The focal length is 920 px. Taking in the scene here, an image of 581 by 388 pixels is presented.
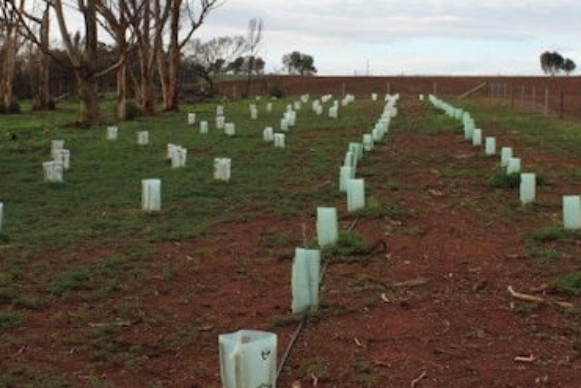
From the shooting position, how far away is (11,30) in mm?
37238

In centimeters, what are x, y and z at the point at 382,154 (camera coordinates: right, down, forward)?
(166, -73, 1694)

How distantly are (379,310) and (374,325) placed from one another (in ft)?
1.28

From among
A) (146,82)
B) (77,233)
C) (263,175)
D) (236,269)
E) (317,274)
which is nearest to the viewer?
(317,274)

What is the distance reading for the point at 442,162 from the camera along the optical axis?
607 inches

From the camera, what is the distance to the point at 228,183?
13.4 meters

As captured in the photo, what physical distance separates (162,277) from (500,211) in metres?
4.56

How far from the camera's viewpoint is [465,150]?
1752 centimetres

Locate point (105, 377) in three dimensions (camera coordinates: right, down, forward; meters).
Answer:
(-1.07, 1.05, 5.36)

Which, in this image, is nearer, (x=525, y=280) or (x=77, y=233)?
(x=525, y=280)

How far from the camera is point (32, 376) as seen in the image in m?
5.35

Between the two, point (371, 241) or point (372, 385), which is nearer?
point (372, 385)

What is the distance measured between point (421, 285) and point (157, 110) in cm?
2979

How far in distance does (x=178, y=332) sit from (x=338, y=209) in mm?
5105

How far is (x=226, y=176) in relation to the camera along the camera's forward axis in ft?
44.2

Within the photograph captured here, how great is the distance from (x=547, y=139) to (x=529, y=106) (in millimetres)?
19064

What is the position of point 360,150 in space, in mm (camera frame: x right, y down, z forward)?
(1194, -769, 16017)

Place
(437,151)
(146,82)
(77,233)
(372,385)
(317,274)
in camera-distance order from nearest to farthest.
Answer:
1. (372,385)
2. (317,274)
3. (77,233)
4. (437,151)
5. (146,82)

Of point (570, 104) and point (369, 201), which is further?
point (570, 104)

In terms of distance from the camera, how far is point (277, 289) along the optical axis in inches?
288

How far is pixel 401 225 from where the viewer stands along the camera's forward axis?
32.3 feet

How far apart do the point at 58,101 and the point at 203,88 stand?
7.84 metres

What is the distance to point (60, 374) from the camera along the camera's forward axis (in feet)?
17.7
